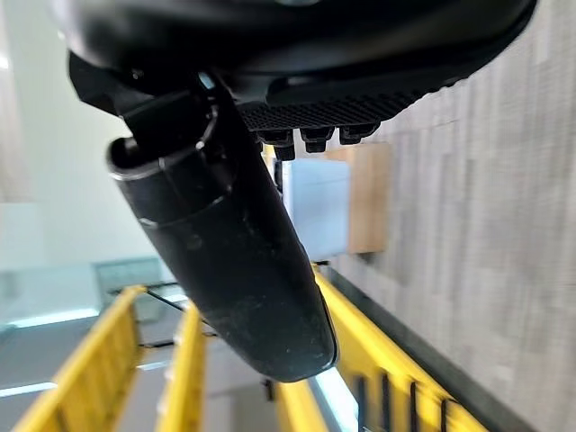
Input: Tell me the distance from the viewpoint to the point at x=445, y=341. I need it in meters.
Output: about 0.978 m
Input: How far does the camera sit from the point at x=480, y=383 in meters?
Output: about 0.852 m
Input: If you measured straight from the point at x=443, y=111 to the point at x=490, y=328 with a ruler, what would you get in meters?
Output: about 0.695 m
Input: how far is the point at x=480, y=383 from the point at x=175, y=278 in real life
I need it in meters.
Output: about 1.129 m
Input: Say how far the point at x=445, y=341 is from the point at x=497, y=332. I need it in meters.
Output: about 0.228 m
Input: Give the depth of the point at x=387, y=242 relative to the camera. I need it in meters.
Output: about 1.258 m
